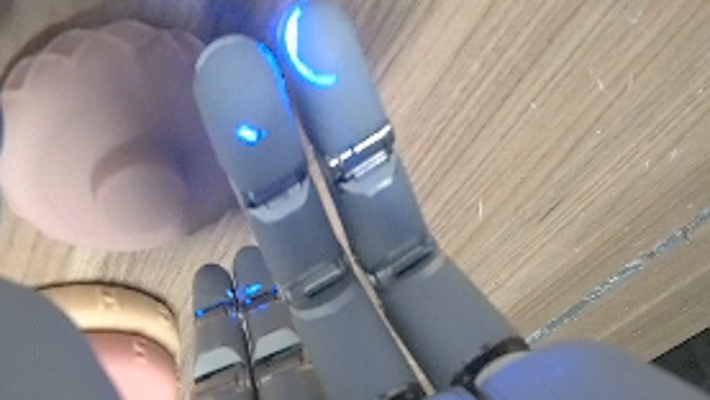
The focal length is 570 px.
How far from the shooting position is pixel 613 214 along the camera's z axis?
33.3 centimetres

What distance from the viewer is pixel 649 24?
0.226 metres

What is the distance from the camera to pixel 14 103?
138 millimetres

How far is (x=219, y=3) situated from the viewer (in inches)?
6.15

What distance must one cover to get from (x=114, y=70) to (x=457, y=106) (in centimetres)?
12.3

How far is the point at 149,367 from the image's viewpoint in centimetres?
22.0

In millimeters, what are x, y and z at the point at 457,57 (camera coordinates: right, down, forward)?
(32, -41, 203)

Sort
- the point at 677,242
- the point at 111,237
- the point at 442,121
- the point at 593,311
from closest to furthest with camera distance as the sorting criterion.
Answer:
the point at 111,237 < the point at 442,121 < the point at 677,242 < the point at 593,311

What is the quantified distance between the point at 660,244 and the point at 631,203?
78mm

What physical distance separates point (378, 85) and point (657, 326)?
0.443 m

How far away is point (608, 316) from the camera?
47.0cm

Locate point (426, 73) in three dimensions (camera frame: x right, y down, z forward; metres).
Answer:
(0.022, -0.037, 0.203)

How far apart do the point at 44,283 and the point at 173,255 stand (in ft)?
0.163

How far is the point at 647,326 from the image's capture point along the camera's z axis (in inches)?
20.57

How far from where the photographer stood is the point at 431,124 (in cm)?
22.3

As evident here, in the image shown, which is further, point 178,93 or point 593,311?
point 593,311

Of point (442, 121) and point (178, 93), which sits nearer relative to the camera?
point (178, 93)

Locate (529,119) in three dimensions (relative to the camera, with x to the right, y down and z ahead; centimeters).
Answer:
(6.6, -2.7, 24.2)

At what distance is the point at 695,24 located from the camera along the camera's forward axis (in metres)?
0.236

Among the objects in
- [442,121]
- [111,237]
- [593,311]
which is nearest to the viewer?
[111,237]

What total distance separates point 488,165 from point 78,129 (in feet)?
0.552

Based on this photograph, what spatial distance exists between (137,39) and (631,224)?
30.0 centimetres
